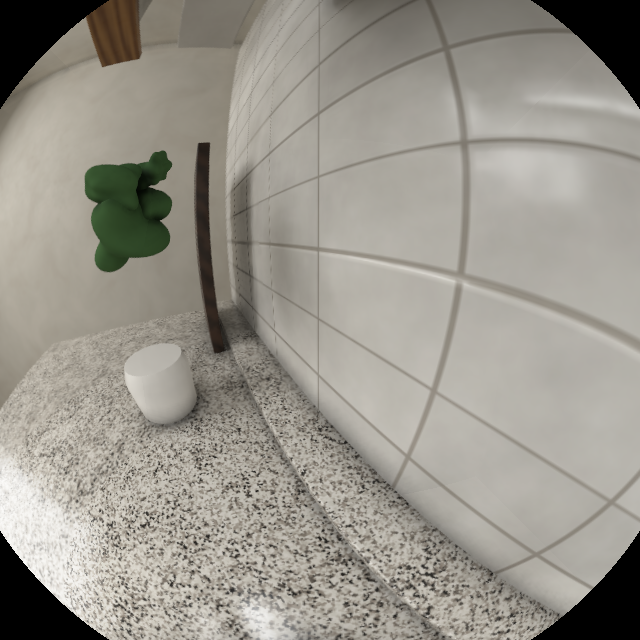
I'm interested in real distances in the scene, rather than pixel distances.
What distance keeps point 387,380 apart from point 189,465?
251mm

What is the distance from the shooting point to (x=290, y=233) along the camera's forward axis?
274mm

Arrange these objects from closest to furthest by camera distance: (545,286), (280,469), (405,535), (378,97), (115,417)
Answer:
1. (545,286)
2. (378,97)
3. (405,535)
4. (280,469)
5. (115,417)

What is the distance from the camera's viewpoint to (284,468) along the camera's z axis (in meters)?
0.226

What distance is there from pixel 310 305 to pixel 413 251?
0.152 meters

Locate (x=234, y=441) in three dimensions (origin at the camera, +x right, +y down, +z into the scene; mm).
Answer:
(-111, 158, 258)

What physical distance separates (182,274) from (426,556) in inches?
69.32

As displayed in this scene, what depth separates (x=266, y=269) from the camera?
1.249ft

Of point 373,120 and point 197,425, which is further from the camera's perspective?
point 197,425

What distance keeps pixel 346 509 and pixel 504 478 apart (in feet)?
0.476

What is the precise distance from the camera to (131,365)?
248 mm

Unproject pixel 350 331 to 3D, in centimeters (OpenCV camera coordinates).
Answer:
(2.7, 1.0, 20.6)

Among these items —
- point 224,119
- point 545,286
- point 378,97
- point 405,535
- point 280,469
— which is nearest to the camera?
point 545,286

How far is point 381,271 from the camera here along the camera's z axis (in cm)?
15.8

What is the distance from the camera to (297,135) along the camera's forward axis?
212 millimetres

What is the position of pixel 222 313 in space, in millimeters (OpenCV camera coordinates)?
(-296, -20, 658)

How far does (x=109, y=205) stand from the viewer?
14.9 centimetres

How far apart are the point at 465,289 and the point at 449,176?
6.3 cm

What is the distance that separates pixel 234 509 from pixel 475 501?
22.0cm

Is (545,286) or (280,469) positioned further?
(280,469)

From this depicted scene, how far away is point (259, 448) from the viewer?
252 millimetres

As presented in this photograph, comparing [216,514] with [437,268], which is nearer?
[437,268]

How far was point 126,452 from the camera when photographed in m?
0.199
